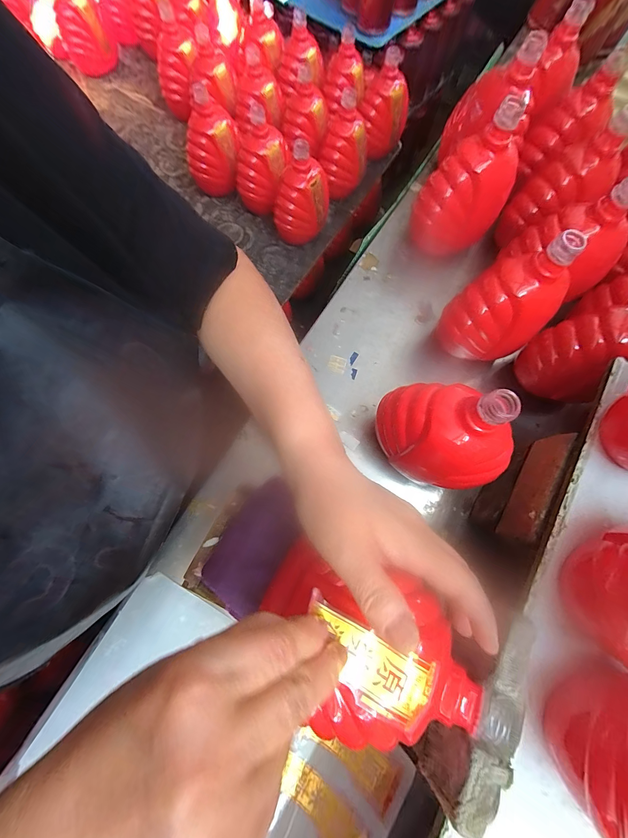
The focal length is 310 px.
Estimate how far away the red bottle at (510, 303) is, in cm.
36.5
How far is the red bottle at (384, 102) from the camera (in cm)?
68.6
